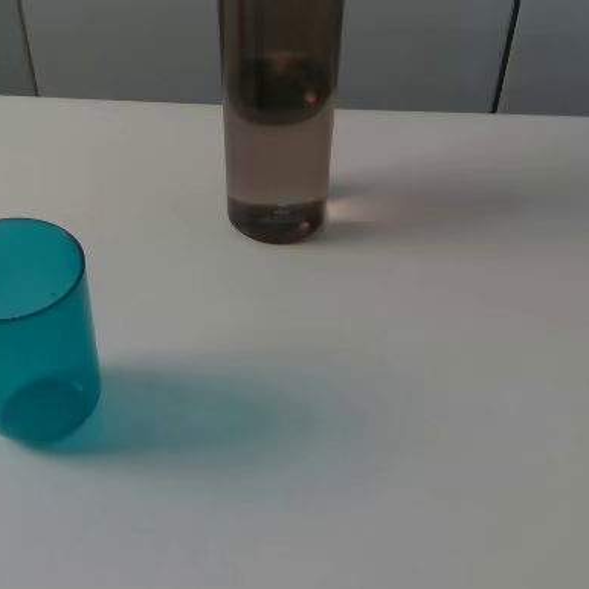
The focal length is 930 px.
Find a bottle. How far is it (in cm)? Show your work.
Position in the image: (281, 45)
Endpoints: (225, 122), (331, 122)
Size in the image = 331 - 225 = 106 px
Physical size: about 6.0 cm
Distance from the camera = focal length * physical size / size in the image = 930 * 6.0 / 106 = 52.6 cm
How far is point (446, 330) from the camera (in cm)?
52.4
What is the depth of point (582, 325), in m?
0.529
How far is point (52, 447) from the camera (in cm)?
46.3
